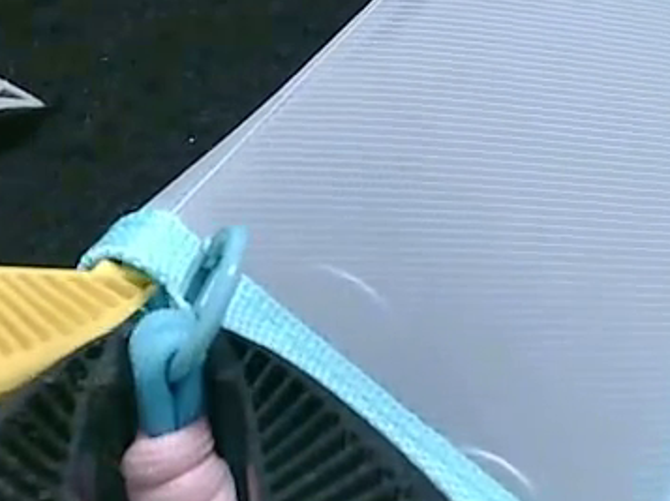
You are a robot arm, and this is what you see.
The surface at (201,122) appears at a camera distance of twenty-three centimetres.
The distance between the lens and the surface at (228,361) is twelve centimetres.
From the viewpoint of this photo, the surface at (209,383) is twelve centimetres away.
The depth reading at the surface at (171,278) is thirteen centimetres.
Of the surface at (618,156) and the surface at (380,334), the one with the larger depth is the surface at (618,156).
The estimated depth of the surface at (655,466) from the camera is twenty-one centimetres.
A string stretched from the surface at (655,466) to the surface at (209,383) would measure fourteen centimetres.
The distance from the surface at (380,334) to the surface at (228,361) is nine centimetres.
